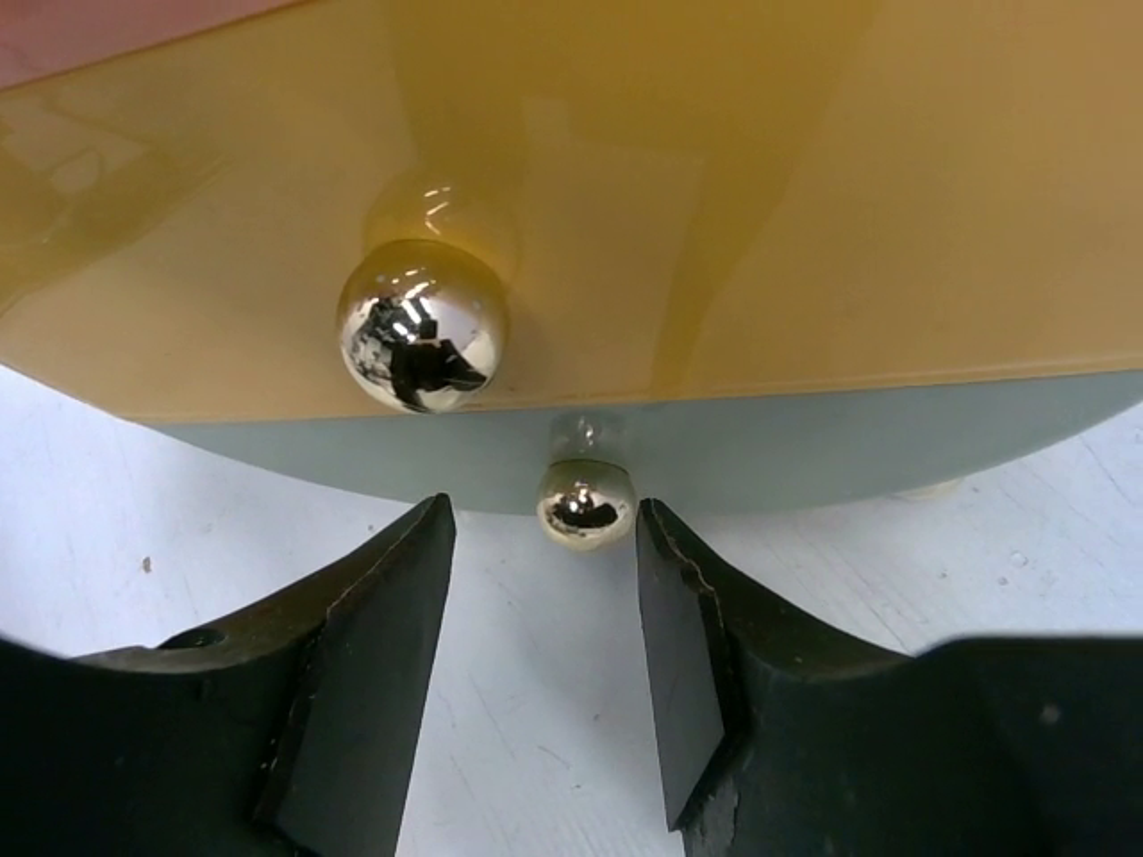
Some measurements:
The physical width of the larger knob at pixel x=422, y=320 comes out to 0.021 metres.
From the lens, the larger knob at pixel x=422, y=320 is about 0.085 metres away.
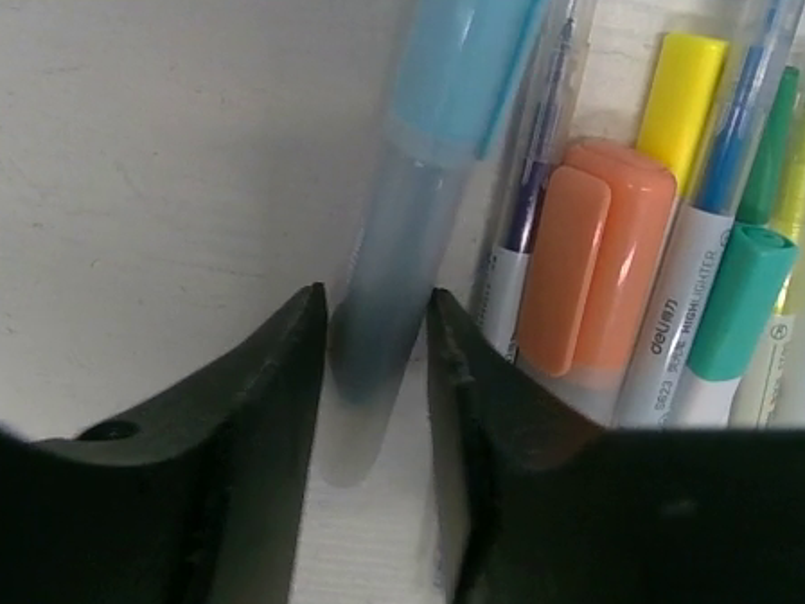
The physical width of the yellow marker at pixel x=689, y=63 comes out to 0.012 metres.
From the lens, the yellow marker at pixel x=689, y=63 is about 0.132 metres away.
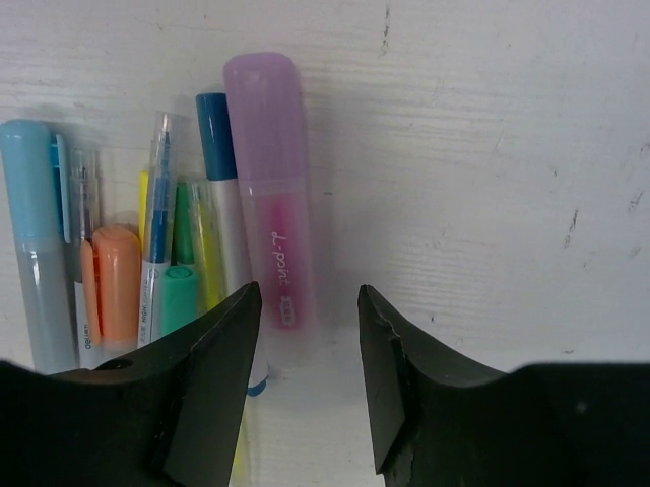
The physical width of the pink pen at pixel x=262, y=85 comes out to 0.023 metres.
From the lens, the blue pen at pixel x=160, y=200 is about 0.143 metres away.
